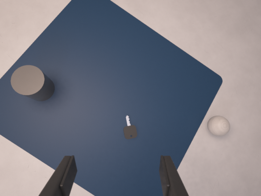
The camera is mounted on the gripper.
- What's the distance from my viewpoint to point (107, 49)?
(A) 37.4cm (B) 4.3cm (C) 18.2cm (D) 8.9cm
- A
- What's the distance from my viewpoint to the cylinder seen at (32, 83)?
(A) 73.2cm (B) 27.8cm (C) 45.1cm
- B
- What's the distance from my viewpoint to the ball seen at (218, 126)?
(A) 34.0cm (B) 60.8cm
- A
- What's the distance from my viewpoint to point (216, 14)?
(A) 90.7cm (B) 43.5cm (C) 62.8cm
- B
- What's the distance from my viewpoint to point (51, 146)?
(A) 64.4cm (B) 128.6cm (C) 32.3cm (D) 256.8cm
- C
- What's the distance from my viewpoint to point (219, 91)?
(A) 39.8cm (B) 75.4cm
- A
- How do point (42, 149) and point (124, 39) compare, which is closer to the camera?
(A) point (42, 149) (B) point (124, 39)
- A
